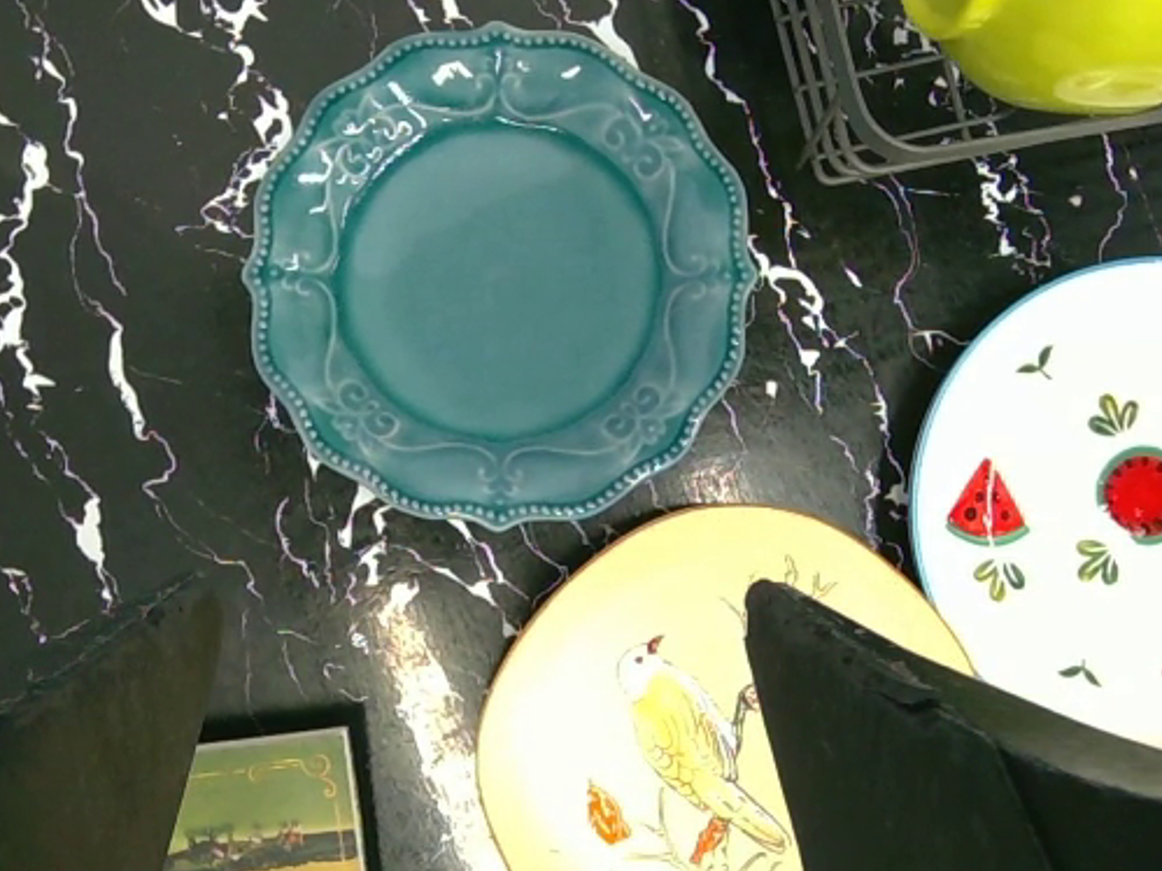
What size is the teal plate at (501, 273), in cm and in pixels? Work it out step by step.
Physical span ≈ 19.9 cm
Edges: (257, 234), (742, 317)
Span in the image = √((742 − 257)² + (317 − 234)²) = 492 px
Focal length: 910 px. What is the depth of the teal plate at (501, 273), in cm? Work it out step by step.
Depth = focal length × physical span / span in the image = 910 × 19.9 / 492 = 36.8 cm
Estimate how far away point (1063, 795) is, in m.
0.068
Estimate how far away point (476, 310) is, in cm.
38.3
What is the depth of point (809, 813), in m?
0.120
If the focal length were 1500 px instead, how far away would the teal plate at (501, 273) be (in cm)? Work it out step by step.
Depth = focal length × physical span / span in the image = 1500 × 19.9 / 492 = 60.7 cm
